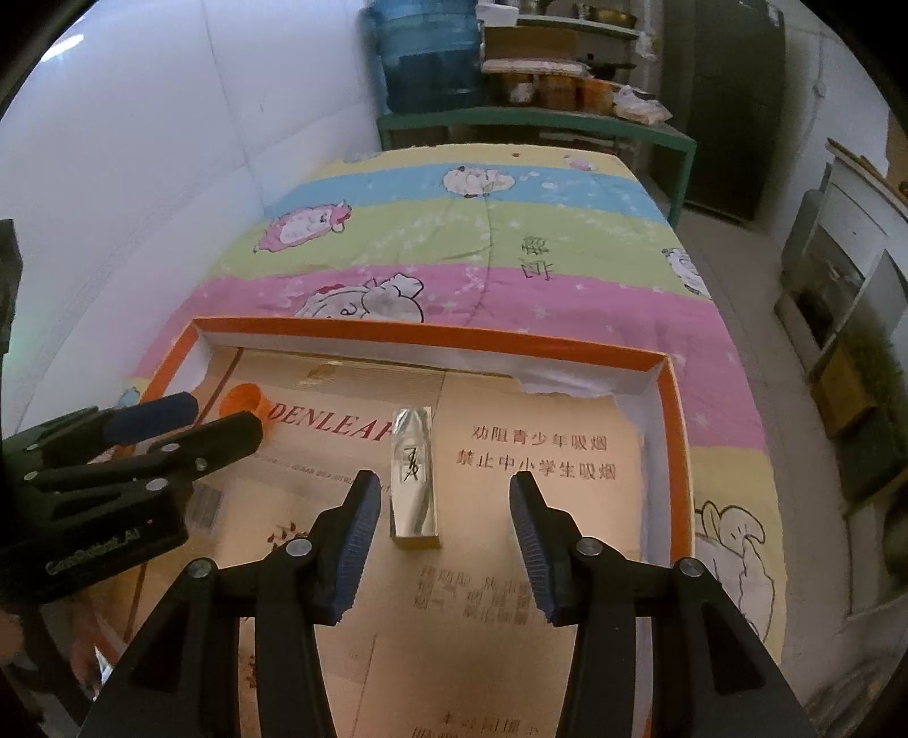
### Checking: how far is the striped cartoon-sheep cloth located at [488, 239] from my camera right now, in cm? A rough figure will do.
About 27 cm.

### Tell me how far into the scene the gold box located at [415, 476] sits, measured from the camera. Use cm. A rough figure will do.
About 14 cm.

